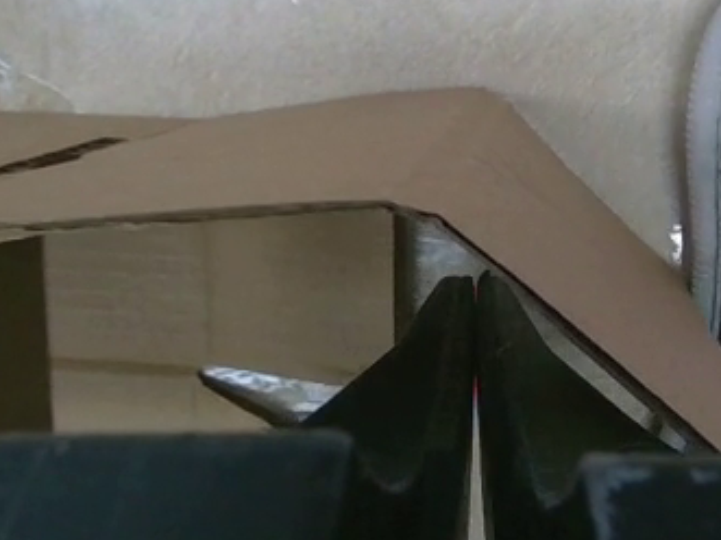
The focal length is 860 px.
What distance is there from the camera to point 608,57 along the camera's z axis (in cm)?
14.3

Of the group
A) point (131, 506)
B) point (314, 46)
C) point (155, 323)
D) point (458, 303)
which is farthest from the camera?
point (155, 323)

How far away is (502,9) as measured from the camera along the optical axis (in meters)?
0.144

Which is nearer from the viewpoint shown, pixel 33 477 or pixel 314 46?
pixel 33 477

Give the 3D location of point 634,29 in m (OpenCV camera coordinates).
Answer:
(0.047, -0.041, 0.140)

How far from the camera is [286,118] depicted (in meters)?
0.144

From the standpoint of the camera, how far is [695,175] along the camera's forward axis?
0.140 m

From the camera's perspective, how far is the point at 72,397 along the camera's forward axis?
7.25 inches

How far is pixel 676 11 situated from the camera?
13.8 cm

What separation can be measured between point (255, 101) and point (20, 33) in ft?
0.152

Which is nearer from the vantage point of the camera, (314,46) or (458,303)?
(458,303)

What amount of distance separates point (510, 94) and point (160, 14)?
65 mm

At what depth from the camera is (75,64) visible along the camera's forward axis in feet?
0.540

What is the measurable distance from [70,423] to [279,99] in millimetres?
80

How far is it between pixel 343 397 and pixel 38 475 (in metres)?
0.060

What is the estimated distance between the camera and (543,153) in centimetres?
14.2

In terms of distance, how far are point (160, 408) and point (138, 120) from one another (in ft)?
0.191

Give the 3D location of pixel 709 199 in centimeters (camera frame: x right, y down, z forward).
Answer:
(5.9, -1.2, 13.9)

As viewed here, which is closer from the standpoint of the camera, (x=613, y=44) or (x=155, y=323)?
(x=613, y=44)

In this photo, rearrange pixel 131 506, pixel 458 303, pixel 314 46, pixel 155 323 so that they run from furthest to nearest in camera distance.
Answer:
pixel 155 323, pixel 314 46, pixel 458 303, pixel 131 506

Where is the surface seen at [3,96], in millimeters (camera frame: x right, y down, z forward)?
(-67, -33, 170)

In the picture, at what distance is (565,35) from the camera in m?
0.143
